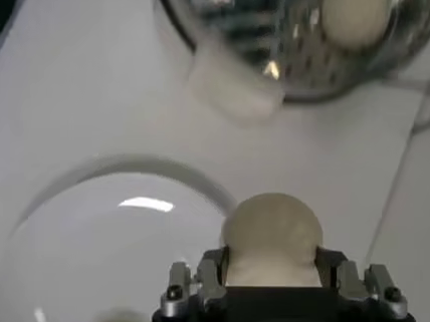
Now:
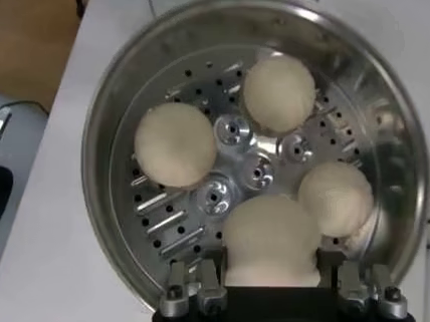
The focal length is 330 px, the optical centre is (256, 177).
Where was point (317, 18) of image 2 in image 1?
out of view
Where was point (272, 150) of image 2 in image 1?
out of view
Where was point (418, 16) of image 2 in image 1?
out of view
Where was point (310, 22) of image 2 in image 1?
out of view
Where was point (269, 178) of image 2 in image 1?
out of view
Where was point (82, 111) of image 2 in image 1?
out of view
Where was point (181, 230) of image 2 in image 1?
out of view
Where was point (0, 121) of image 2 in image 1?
out of view
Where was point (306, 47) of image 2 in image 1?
out of view
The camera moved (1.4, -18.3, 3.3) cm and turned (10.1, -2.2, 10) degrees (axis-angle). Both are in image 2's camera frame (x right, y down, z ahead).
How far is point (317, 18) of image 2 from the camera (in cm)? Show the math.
Same point in image 1: out of view, so can't triangulate
Depth ≈ 30.5 cm
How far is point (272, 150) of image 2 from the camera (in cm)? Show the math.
Same point in image 1: out of view, so can't triangulate
Depth ≈ 34.0 cm
